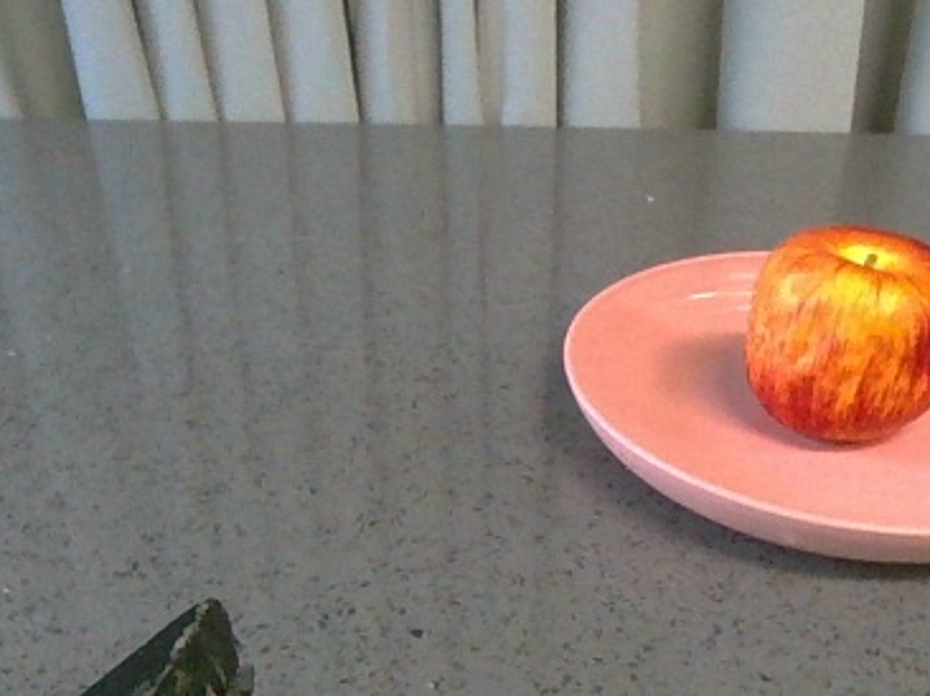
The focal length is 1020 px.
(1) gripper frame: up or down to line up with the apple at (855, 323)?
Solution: down
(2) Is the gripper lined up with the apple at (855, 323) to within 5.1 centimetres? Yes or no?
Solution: No
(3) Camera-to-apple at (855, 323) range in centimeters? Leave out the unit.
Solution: 30.7
